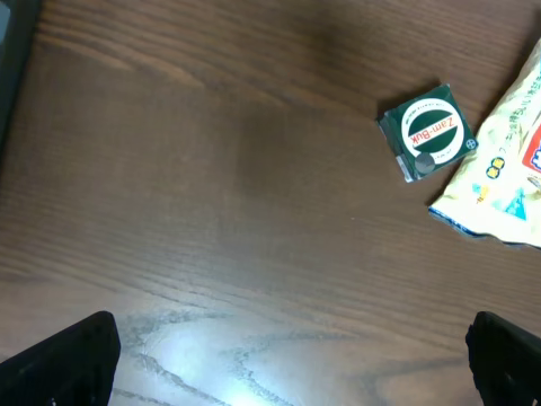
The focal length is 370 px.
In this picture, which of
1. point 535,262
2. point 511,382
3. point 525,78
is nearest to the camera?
point 511,382

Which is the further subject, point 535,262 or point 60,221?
point 535,262

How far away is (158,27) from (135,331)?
0.821ft

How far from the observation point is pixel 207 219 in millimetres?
305

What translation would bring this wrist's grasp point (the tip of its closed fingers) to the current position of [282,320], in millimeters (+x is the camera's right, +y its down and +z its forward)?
(6, 64, 210)

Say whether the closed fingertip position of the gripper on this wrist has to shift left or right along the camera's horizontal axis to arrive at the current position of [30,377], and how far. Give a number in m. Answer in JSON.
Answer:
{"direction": "left", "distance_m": 0.049}

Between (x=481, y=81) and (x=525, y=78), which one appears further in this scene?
(x=481, y=81)

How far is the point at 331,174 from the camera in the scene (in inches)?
12.41

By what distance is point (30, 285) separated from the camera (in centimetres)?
29.2

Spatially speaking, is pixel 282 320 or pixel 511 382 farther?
pixel 282 320

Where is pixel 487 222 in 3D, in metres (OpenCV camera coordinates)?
(0.187, 0.017, 0.304)

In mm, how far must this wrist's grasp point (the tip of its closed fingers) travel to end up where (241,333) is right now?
221

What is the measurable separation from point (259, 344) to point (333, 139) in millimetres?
184

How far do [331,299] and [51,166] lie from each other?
252mm

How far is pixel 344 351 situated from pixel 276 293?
76 millimetres

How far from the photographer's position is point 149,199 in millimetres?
303

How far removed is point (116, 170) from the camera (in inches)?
11.90

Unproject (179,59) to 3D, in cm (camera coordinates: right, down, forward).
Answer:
(-7.6, -12.1, 31.2)

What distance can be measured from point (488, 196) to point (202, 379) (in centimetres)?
28.4

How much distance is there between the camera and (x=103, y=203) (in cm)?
30.0

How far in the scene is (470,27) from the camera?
1.096ft

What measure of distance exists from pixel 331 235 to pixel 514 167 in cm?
16.2

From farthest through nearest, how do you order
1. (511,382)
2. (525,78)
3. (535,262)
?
(535,262) > (525,78) > (511,382)

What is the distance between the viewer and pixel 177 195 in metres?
0.305

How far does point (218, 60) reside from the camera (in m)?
0.314

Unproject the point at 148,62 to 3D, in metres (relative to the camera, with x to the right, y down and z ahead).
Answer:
(-0.101, -0.117, 0.310)

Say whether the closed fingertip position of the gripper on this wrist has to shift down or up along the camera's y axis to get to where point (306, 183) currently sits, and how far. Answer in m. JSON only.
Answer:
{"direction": "up", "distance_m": 0.051}
